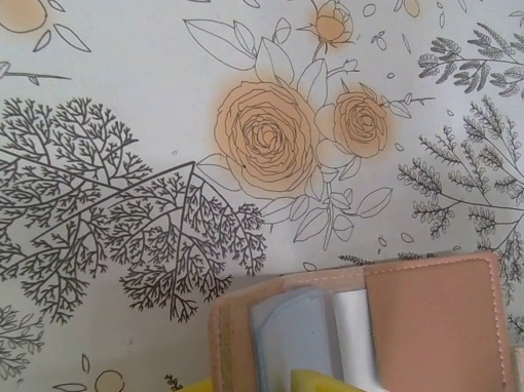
(1) Sweeping sideways from the photo's centre, which direction gets you to the card holder at pixel (438, 316) before you hit the edge, left or right?
Solution: Right
(2) Scanning sideways across the image, starting from which edge, left or right, would the card holder at pixel (438, 316) turn up sooner?
Solution: Right
